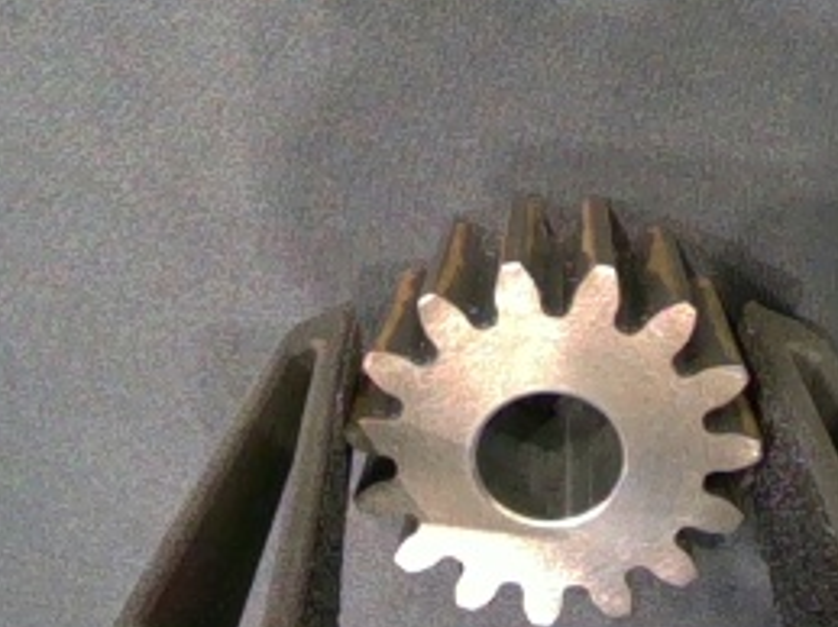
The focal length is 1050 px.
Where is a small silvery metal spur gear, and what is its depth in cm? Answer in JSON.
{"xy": [609, 331], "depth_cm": 10.3}
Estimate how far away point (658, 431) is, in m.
0.11
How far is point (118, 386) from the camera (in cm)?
13.3
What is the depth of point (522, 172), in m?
0.12
